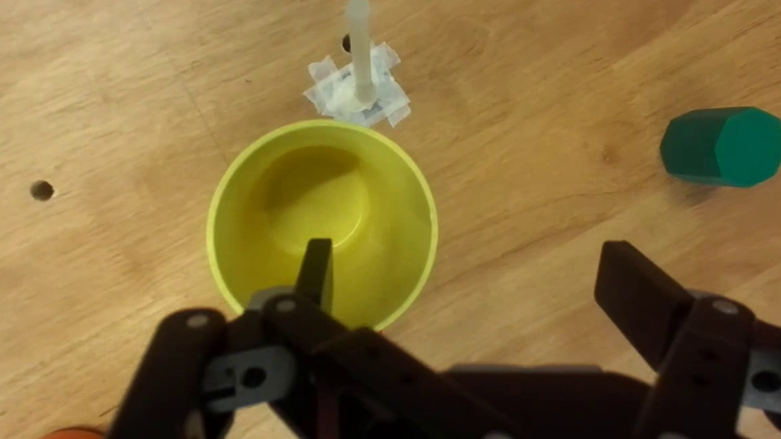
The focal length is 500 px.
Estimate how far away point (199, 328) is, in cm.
10.4
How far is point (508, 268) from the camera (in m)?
0.27
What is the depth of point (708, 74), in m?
0.27
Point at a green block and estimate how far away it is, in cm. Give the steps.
Position in the image: (726, 146)
Opposite edges: (723, 108), (723, 185)
Apparent span = 185 - 108 = 77 px
Actual span ≈ 3.8 cm
Depth = focal length × actual span / apparent span = 500 × 3.8 / 77 = 24.7 cm
